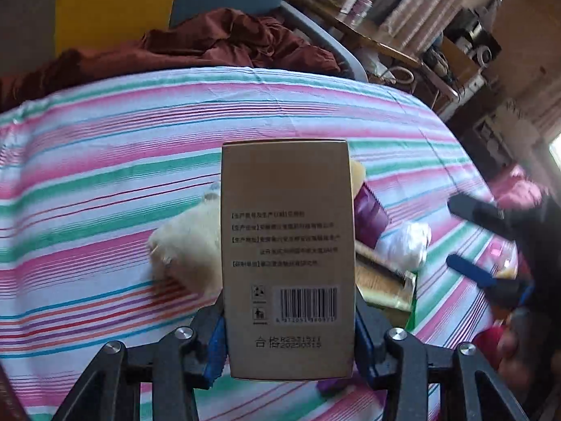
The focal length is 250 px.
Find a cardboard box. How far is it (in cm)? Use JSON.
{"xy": [287, 212], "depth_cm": 9.1}
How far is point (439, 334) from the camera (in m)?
0.226
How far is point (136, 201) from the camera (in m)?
0.175
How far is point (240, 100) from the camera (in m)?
0.281
